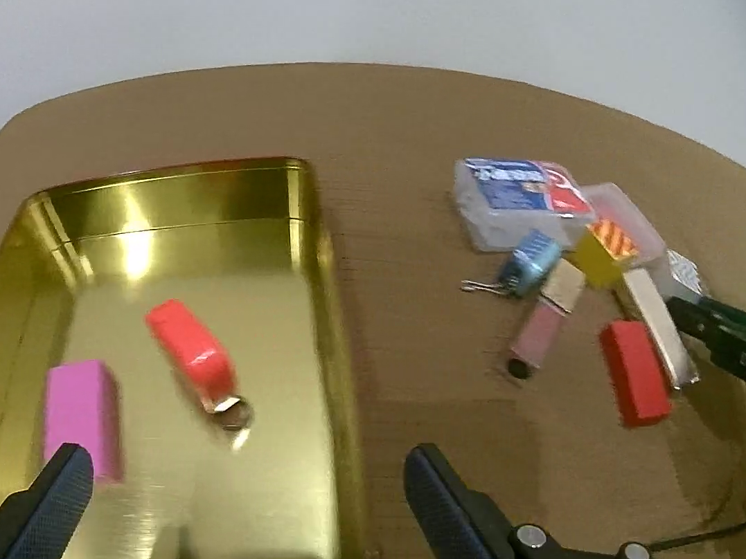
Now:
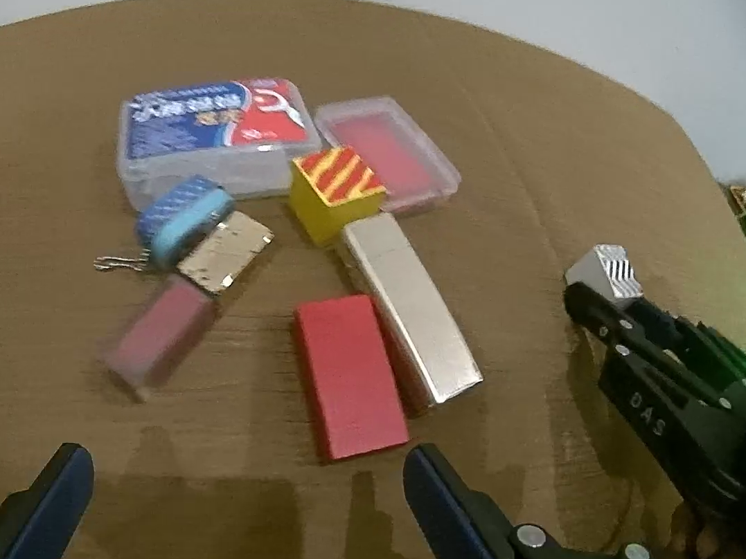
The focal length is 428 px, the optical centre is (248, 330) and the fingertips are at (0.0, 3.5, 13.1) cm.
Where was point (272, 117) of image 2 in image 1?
[566, 193]
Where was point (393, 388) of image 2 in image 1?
[660, 379]
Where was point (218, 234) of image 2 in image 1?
[557, 273]
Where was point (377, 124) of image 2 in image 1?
[611, 201]
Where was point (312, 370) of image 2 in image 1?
[624, 366]
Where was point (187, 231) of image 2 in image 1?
[544, 269]
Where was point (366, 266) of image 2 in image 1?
[638, 302]
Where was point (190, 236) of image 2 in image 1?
[545, 273]
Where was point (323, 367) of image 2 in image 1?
[629, 365]
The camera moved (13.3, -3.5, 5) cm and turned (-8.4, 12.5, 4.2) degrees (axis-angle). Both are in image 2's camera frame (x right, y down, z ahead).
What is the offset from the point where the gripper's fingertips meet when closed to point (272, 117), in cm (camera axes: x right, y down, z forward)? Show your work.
In image 1: (566, 193)
Lens distortion: too large to triangulate
Depth ~ 17.1 cm
Right of the camera ~ 1.1 cm
Down from the camera ~ -9.3 cm
From the fingertips = (right, down, depth) - fingertips = (1.1, -9.3, 17.1) - (0.0, 3.5, 13.1) = (1.1, -12.8, 4.0) cm
Between the fingers? no
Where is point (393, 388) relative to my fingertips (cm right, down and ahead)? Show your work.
In image 1: (660, 379)
Lens distortion: too large to triangulate
Depth ~ 14.1 cm
Right of the camera ~ 5.0 cm
Down from the camera ~ 2.0 cm
From the fingertips = (right, down, depth) - fingertips = (5.0, 2.0, 14.1) - (0.0, 3.5, 13.1) = (5.0, -1.5, 1.0) cm
Between the fingers? no
